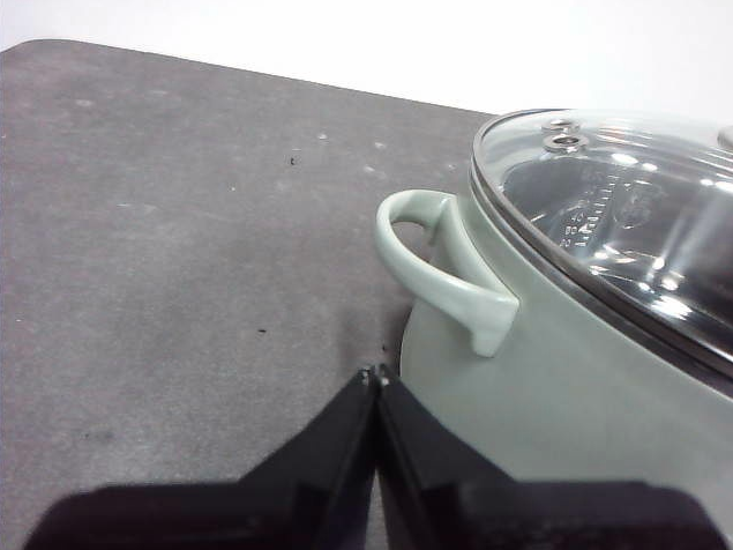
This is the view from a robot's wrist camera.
Okay, point 356,499 versus point 554,391: which one's closer to the camera?

point 356,499

Okay, point 366,252 versus point 440,279: which one's closer to the camera?

point 440,279

Depth estimate for point 247,71, please. Report lengths in centimeters. Leave out the unit.

71.6

distance from camera to point 301,56? Report lengths in centimeters. Leave out the unit.

72.1

How far is point 401,134 from where the picture was taken? Report lengths in centimeters. Leave out the unit.

63.3

Could you tell me how far apart point 554,391 and point 301,56 really are? Report lengths in centimeters. Leave out the unit.

66.8

